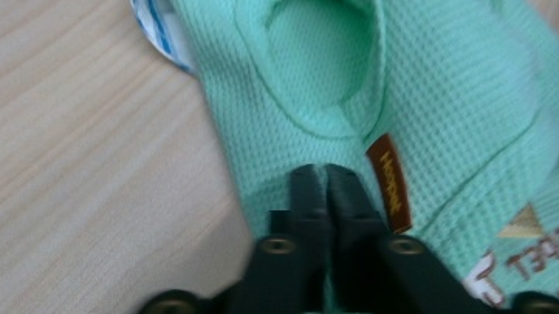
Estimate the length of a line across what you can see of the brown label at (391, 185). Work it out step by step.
Physical size ≈ 2.8 cm
Endpoints: (377, 140), (405, 229)
Apparent size = √((405 - 377)² + (229 - 140)²) = 93 px
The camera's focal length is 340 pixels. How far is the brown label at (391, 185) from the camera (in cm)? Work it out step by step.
Distance = focal length × physical size / apparent size = 340 × 2.8 / 93 = 10.2 cm
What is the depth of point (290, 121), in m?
0.10
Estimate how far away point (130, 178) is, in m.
0.12
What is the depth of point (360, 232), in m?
0.07
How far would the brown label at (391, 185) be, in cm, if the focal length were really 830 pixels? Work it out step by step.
Distance = focal length × physical size / apparent size = 830 × 2.8 / 93 = 25.0 cm
